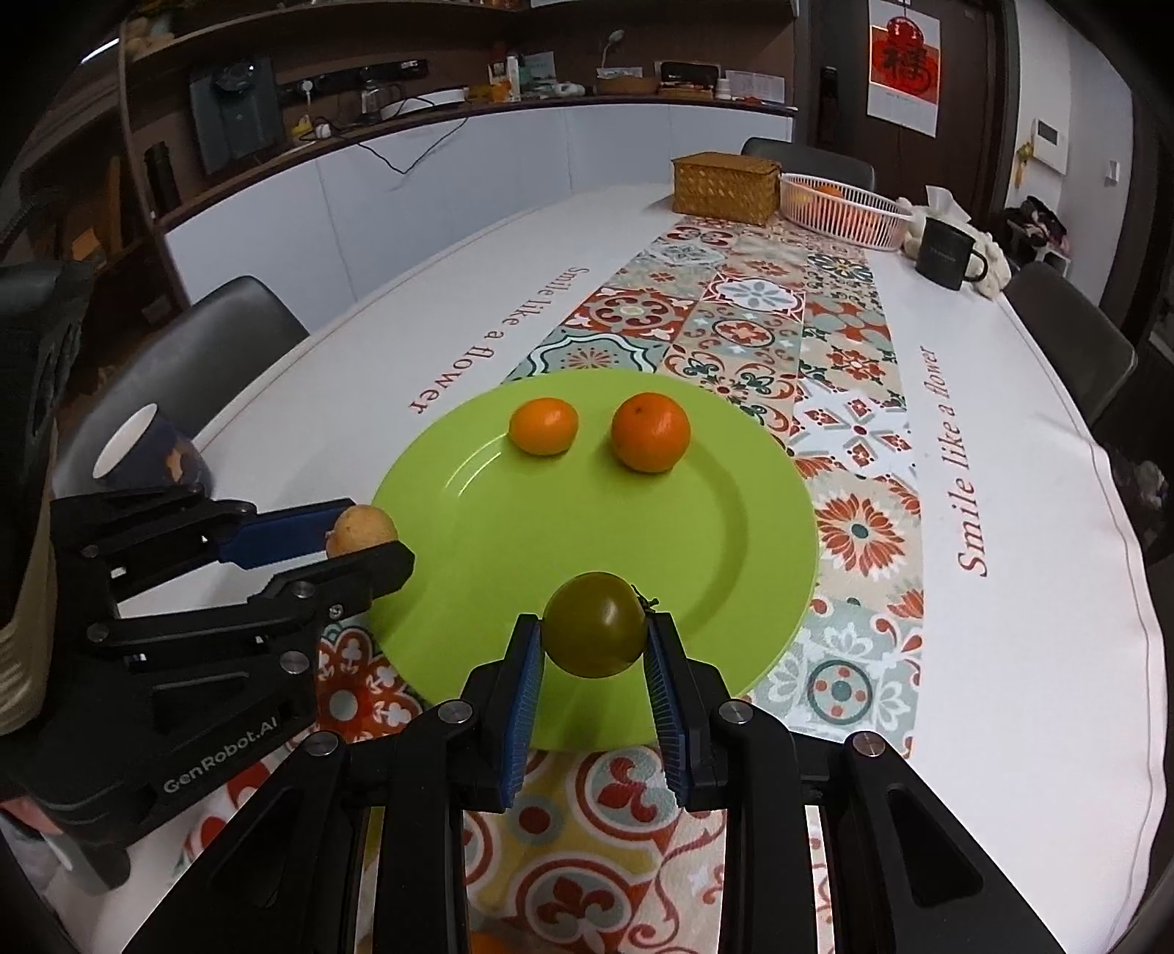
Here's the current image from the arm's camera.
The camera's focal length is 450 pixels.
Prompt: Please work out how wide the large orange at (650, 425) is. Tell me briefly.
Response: Around 4.0cm across.

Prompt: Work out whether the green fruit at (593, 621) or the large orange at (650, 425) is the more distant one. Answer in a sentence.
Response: The more distant is the large orange.

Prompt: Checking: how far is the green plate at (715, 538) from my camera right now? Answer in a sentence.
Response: It's 20.8cm away.

